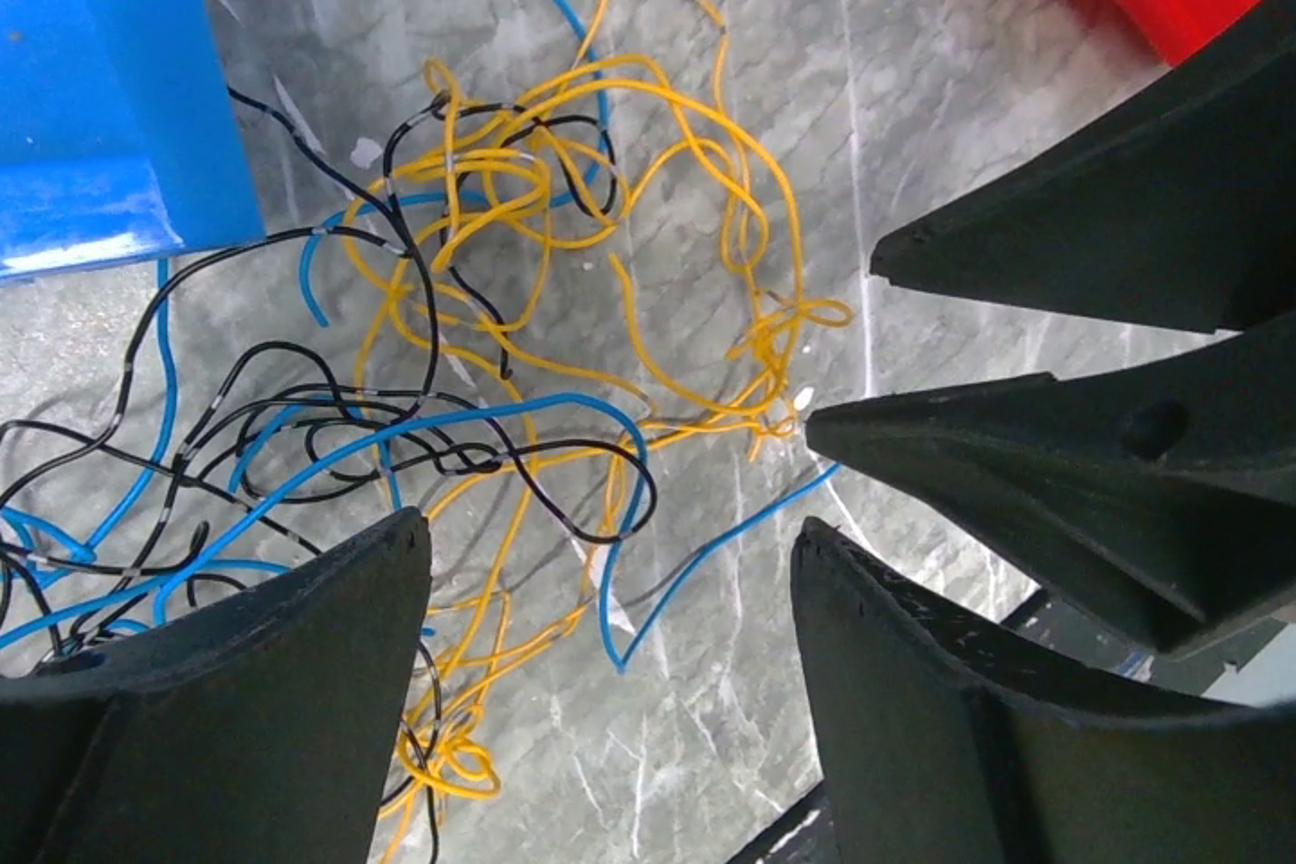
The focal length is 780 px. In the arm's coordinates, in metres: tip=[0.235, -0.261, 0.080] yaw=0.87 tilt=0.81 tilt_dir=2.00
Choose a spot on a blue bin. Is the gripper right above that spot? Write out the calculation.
Blue bin: at (45, 146)
Going straight down, the gripper lands at: (514, 460)
Gap right in the picture ≈ -0.085 m
Gap up in the picture ≈ 0.063 m
Picture right, in the arm's axes = (cos(yaw), sin(yaw)) = (cos(0.87), sin(0.87)) = (0.645, 0.764)
Picture up, in the arm's axes = (-sin(yaw), cos(yaw)) = (-0.764, 0.645)
Move = gap right × picture right + gap up × picture up = -0.085 × (0.645, 0.764) + 0.063 × (-0.764, 0.645) = (-0.103, -0.024) m
New position = tip + move = (0.235, -0.261) + (-0.103, -0.024) = (0.132, -0.285) m
Length of the move = √((-0.103)² + (-0.024)²) = 0.106 m
Lined up (within 0.02 m)? 0.106 ≥ 0.02, so no
